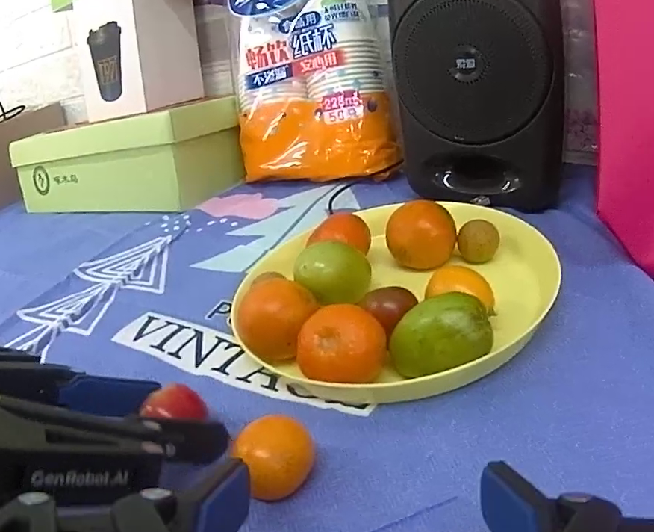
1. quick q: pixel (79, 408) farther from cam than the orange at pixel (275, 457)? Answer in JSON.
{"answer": true}
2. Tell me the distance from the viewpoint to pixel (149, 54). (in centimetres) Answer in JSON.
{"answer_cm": 52.5}
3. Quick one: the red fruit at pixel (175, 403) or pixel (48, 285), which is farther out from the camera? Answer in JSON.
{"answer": "pixel (48, 285)"}
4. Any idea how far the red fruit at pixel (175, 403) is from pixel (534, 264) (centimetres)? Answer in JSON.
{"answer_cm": 21.2}
